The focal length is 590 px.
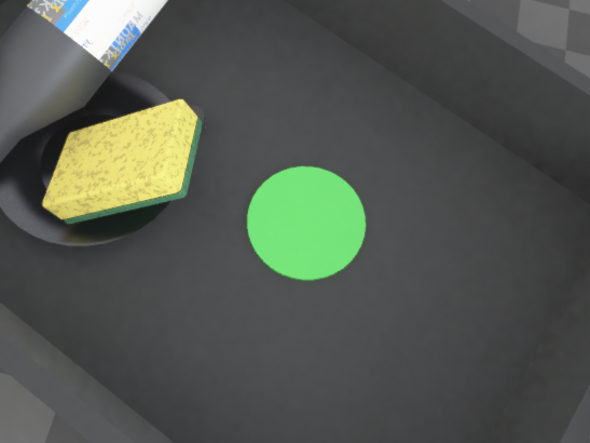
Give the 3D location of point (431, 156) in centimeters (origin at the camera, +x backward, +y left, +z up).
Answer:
(-53.2, -12.6, 6.0)

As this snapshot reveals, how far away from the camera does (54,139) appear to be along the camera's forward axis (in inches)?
20.19

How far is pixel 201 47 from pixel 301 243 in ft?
0.705

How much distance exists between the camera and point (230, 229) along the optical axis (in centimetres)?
50.0

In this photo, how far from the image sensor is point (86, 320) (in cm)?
47.0

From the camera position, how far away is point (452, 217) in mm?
514

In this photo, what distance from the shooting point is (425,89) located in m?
0.545

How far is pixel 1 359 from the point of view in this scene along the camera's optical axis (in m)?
0.346

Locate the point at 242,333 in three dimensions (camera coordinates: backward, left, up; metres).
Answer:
(-0.473, 0.042, -0.089)

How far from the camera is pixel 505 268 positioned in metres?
0.501

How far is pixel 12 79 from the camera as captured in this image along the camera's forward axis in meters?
0.442

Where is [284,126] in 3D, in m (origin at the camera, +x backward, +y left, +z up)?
(-0.533, 0.010, 0.086)

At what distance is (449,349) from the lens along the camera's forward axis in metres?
0.477

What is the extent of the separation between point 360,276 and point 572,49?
0.329 metres

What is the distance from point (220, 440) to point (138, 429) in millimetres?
81
